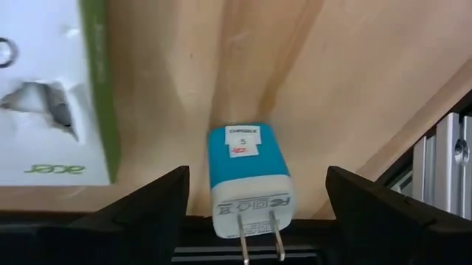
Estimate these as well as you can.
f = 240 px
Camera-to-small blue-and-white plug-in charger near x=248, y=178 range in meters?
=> I'd estimate 0.085 m.
